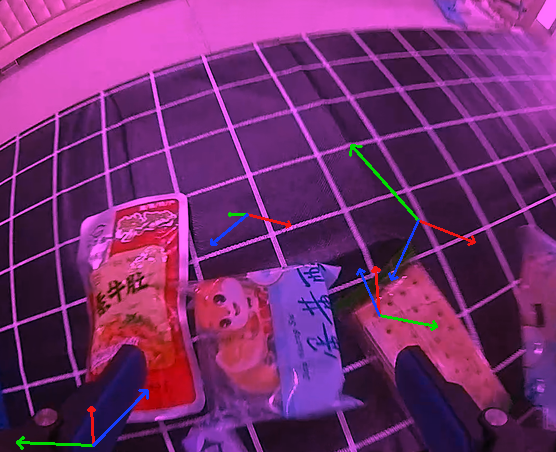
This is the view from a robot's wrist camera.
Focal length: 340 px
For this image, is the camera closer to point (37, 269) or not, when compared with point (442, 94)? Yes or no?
Yes.

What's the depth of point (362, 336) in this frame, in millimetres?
About 185 mm.

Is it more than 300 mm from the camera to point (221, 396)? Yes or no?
No.

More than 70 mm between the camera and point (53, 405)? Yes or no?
Yes.

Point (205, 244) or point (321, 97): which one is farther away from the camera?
The farther one is point (321, 97).

